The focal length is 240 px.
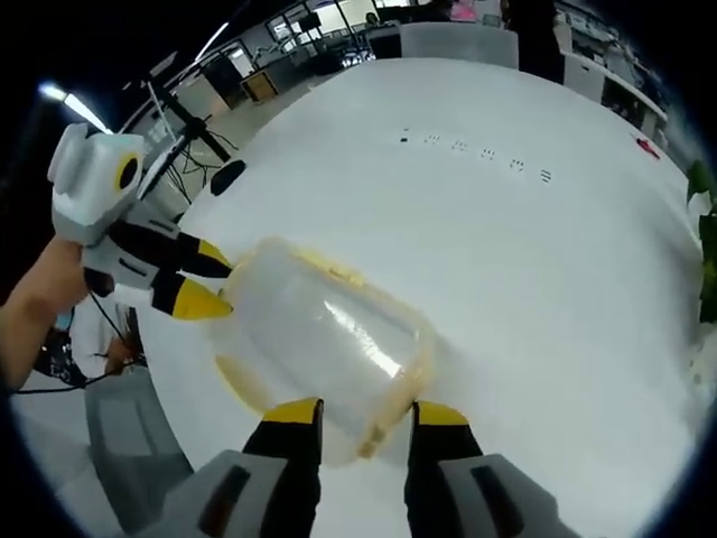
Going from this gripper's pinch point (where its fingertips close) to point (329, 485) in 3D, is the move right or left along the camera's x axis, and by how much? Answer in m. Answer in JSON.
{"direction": "left", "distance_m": 0.040}

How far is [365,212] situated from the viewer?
0.268 meters

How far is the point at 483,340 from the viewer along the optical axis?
0.176 metres

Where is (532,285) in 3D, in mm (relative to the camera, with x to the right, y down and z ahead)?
(159, 0, 176)

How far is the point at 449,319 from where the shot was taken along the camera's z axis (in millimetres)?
192

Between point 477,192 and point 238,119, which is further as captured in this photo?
point 238,119

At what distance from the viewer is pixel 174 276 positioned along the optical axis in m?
0.133

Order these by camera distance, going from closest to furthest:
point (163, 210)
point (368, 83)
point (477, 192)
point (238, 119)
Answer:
point (477, 192) → point (368, 83) → point (163, 210) → point (238, 119)

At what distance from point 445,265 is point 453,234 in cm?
3.6

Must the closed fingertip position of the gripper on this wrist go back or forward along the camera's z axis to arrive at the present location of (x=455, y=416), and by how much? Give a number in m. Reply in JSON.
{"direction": "back", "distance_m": 0.044}

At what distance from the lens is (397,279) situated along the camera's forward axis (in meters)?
0.223

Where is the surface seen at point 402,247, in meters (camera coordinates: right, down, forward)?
(0.043, -0.039, 0.235)

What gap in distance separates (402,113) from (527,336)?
0.407m

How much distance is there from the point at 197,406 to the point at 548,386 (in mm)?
409

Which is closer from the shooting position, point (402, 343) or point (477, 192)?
point (402, 343)

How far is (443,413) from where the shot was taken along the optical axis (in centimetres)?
8.8

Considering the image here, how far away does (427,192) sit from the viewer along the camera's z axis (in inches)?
9.93

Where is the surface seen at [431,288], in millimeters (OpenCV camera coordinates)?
(66, 3, 208)

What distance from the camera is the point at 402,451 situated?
0.160m

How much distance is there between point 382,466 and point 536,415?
0.138m

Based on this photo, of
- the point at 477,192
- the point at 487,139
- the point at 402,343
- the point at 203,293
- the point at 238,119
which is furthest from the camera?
the point at 238,119

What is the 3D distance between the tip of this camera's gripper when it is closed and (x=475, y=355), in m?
0.096

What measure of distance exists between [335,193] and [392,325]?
0.196m

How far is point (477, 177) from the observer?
0.239 m

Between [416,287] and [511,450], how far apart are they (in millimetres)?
175

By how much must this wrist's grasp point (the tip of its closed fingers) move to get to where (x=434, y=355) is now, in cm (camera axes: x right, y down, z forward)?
(5.1, 0.4, 5.8)

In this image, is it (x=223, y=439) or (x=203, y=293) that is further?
(x=223, y=439)
